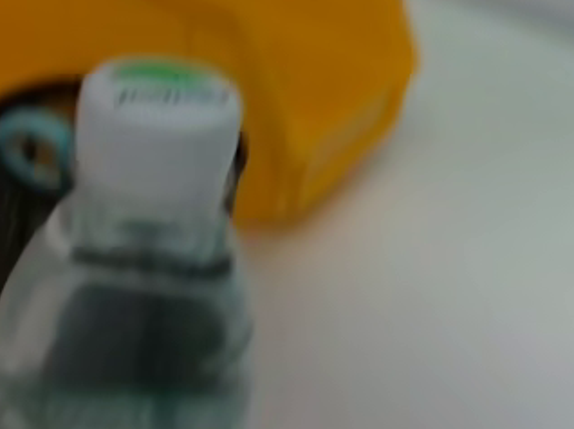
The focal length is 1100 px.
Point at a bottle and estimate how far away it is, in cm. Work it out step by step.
Position in the image: (116, 377)
Edges: (3, 295), (245, 301)
Span in the image = √((245 − 3)² + (301 − 295)²) = 242 px
Physical span ≈ 5.1 cm
Depth = focal length × physical span ÷ span in the image = 1100 × 5.1 ÷ 242 = 23.2 cm
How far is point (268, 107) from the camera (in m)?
0.452
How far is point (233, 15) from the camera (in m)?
0.443
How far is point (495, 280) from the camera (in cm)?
48.6
